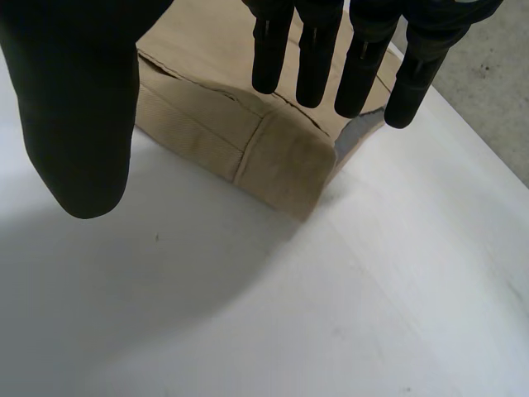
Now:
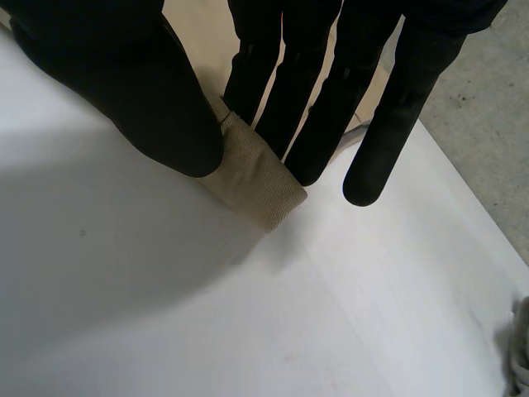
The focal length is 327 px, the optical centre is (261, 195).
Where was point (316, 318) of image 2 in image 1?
[355, 298]
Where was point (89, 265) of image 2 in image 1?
[161, 266]
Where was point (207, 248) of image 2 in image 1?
[253, 243]
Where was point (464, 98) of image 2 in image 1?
[487, 68]
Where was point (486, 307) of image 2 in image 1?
[526, 278]
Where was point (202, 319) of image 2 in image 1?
[257, 305]
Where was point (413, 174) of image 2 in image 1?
[439, 152]
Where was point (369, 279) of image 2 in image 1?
[403, 260]
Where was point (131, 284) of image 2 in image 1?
[196, 279]
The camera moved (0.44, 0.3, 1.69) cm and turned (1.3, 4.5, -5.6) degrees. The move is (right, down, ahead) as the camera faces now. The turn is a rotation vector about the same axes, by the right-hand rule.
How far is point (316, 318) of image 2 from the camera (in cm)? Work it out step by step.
In image 1: (355, 298)
Lens distortion: small
Corrected for the turn = (355, 298) rotated by (-1.3, -4.5, 5.6) degrees = (318, 312)
Disparity in y = 312 - 318 = -6 px, too small to triangulate
Estimated depth ≈ 15.5 cm
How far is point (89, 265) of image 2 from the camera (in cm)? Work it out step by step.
In image 1: (161, 266)
Lens distortion: small
Corrected for the turn = (161, 266) rotated by (-1.3, -4.5, 5.6) degrees = (124, 264)
Disparity in x = 124 - 89 = 35 px
Pixels from centre = 124 - 261 = -137 px
Depth = (focal length · move right - pixels from centre · move ahead) / disparity = (327 · 0.44 - (-137) · 1.69) / 35 = (143.88 - (-231.53)) / 35 = 375.41 / 35 = 10.7 cm
